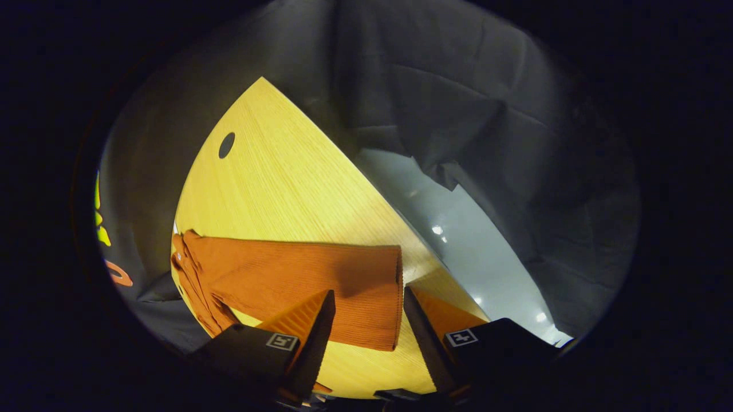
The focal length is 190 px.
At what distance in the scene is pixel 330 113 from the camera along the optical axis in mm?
501

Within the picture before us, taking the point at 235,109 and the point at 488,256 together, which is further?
the point at 488,256

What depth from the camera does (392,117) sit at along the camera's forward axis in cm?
58.4

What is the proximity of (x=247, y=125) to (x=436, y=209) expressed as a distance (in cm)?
81.2

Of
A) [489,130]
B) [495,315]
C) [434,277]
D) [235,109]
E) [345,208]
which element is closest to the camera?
[434,277]

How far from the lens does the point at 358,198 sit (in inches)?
6.02

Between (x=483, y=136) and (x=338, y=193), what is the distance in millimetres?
474

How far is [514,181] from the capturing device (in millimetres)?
378

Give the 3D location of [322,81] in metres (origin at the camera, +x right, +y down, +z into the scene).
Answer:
(-0.121, -0.392, 0.363)

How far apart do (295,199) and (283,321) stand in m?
0.13

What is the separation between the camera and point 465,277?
0.75 metres

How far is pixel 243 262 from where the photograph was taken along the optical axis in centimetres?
19.3

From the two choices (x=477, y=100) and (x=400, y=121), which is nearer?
(x=477, y=100)

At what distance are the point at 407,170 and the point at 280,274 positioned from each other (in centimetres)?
81.9

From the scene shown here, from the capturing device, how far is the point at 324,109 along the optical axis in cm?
45.6

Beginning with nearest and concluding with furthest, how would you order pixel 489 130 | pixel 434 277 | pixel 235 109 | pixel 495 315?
pixel 434 277 → pixel 235 109 → pixel 489 130 → pixel 495 315

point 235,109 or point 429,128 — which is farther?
point 429,128

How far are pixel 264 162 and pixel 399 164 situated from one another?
30.33 inches

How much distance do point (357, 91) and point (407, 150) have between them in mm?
371

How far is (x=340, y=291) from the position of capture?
0.486ft

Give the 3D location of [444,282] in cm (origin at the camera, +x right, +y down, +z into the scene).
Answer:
(6.0, 6.5, 12.7)

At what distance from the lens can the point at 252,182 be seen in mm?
203

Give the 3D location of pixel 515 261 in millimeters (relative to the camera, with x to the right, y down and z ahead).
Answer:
(721, 281, 651)
